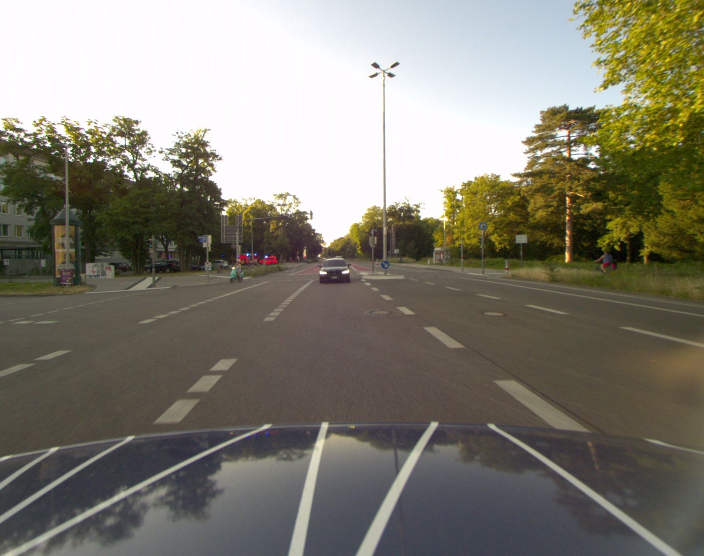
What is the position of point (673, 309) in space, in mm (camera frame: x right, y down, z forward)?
(9650, 927, 10764)

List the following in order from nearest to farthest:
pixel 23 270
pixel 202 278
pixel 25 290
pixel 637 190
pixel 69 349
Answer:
pixel 69 349 → pixel 25 290 → pixel 202 278 → pixel 23 270 → pixel 637 190

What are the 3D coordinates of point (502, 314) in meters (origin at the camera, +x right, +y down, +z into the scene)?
(4.08, 0.99, 9.41)

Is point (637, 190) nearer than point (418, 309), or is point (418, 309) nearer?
point (418, 309)

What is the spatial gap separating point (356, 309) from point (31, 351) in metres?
7.61

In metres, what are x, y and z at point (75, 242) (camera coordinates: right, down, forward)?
(-18.59, -2.38, 20.04)

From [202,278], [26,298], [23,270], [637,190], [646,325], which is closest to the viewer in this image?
[646,325]

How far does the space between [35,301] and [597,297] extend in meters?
24.8

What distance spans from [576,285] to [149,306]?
18.9 metres

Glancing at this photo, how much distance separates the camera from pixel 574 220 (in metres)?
56.3

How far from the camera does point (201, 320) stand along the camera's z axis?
8.63 meters

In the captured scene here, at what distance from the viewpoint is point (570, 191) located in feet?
184

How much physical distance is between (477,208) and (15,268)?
6889cm

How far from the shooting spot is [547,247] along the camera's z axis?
6760cm

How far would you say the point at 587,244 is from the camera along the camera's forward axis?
61048mm

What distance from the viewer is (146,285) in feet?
72.9

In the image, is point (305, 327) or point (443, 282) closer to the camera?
point (305, 327)

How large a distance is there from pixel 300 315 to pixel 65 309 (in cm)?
929

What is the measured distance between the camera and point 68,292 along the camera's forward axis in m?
17.3

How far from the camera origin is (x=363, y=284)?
19131 millimetres

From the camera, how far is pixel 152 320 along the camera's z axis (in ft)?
28.5

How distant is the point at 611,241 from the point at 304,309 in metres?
59.8

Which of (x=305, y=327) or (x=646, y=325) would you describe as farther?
(x=646, y=325)
